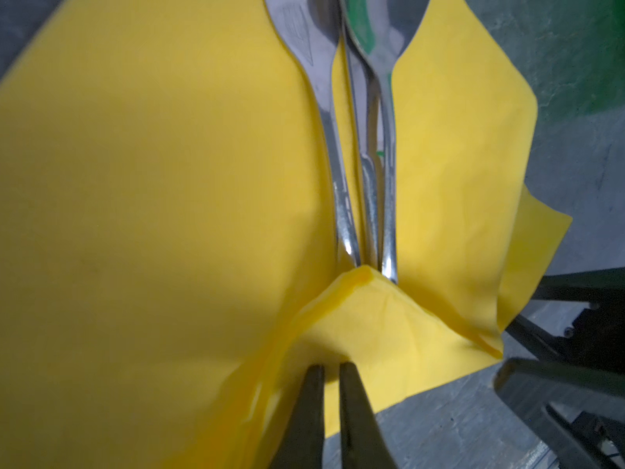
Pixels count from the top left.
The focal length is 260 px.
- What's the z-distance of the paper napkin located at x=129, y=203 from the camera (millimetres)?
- Around 68 mm.
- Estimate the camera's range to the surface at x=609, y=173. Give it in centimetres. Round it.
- The camera is 18 cm from the surface at x=609, y=173.
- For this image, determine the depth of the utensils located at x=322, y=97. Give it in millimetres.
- Maybe 78 mm.
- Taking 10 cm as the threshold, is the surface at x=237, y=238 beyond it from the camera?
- Nope
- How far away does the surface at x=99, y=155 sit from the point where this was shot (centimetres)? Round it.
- 6 cm, roughly.
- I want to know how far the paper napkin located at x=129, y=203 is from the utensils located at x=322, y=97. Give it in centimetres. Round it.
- That's roughly 6 cm.
